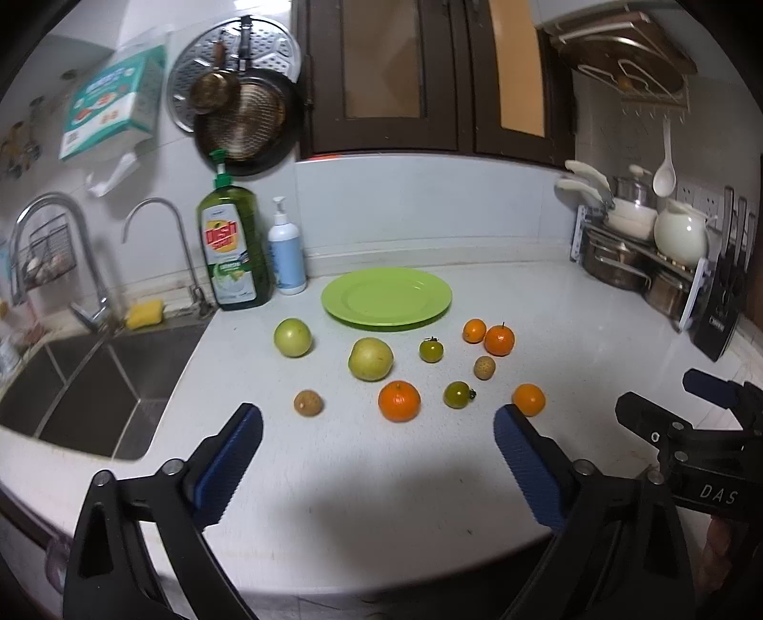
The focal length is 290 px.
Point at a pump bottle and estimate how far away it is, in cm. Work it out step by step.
Location: (286, 253)
Endpoints: (268, 249), (302, 242)
Size in pixels = √((302 - 268)² + (249 - 242)²) = 35 px
Actual size ≈ 6.3 cm
Distance = focal length × actual size / size in pixels = 290 × 6.3 / 35 = 52.2 cm
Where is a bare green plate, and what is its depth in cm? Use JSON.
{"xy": [386, 298], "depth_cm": 50.9}
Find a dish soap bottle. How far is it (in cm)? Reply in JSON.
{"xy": [234, 248], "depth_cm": 44.5}
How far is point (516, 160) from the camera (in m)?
0.619
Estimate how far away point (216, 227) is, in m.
0.419
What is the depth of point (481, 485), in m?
0.213
